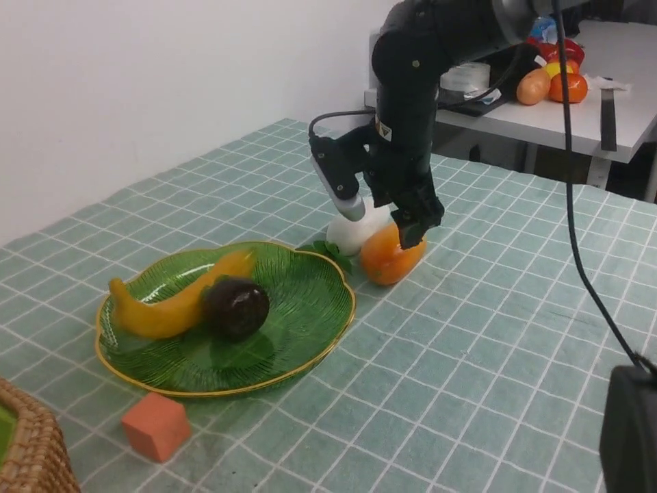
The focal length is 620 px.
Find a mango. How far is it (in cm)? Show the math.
Position in the image: (384, 257)
Opposite edges: (369, 237), (410, 271)
Size in the image = √((410 − 369)² + (271 − 237)²) = 53 px
Real size ≈ 6.1 cm
Distance from the camera = focal length × real size / size in the image = 620 × 6.1 / 53 = 71.4 cm
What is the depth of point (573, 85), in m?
1.320
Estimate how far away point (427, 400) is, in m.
0.580
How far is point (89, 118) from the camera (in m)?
0.805
